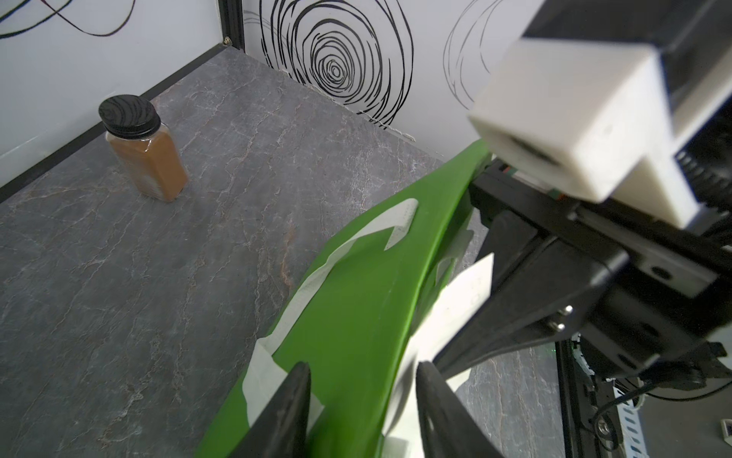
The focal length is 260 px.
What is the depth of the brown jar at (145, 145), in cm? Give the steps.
True span ≈ 5.6 cm
Opposite edges: (120, 161), (169, 131)
Span in pixels = √((169 - 120)² + (161 - 131)²) = 57 px
Distance = focal length · true span / span in pixels = 260 · 5.6 / 57 = 25.5 cm
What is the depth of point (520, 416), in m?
0.33
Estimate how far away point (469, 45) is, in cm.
41.8
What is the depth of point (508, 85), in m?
0.06
